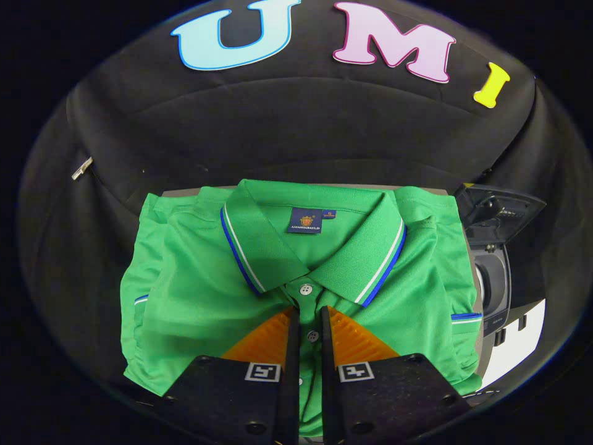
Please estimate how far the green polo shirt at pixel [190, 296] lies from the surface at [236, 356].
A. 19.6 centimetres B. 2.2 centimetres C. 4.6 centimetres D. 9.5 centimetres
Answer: D
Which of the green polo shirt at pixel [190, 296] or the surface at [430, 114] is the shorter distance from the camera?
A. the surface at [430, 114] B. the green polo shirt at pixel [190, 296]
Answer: B
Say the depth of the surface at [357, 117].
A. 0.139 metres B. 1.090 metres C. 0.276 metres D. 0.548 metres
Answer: D
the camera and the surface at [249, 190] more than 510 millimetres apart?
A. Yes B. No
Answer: B
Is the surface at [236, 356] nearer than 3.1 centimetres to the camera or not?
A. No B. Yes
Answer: A
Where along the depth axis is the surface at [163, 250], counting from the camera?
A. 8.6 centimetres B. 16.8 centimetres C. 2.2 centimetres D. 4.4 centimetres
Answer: B
